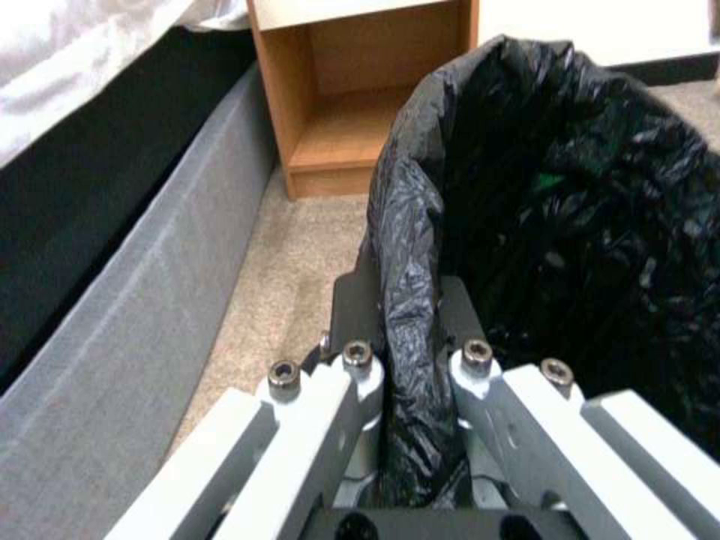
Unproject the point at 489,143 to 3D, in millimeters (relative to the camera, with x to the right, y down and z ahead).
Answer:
(59, -42, 166)

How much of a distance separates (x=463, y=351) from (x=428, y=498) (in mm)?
29

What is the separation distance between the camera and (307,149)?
83.2cm

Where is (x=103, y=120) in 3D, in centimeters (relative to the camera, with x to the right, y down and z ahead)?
(-31.4, -13.5, 44.6)

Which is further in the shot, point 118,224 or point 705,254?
point 118,224

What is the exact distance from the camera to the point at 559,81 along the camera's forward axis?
16.3 cm

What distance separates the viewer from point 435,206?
4.58 inches

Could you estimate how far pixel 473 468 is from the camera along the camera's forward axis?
0.308 feet

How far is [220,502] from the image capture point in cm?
6.9

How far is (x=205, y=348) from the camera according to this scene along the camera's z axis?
1.887ft

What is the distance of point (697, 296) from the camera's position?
183 millimetres

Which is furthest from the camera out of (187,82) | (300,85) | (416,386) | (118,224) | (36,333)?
(300,85)

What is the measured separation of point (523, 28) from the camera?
0.892 m

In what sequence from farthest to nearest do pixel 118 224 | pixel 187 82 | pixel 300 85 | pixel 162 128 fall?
pixel 300 85 → pixel 187 82 → pixel 162 128 → pixel 118 224

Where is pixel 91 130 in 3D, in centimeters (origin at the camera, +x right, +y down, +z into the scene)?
(-31.7, -12.2, 43.0)

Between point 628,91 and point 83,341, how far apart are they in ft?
1.579

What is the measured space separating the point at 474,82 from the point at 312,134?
2.496 feet

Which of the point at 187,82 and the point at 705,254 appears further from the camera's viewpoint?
the point at 187,82

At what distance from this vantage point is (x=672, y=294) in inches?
7.52

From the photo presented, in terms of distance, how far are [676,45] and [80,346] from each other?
1.233 m

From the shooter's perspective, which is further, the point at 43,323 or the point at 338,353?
the point at 43,323

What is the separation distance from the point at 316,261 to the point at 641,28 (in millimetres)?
864

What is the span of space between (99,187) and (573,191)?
0.502 m
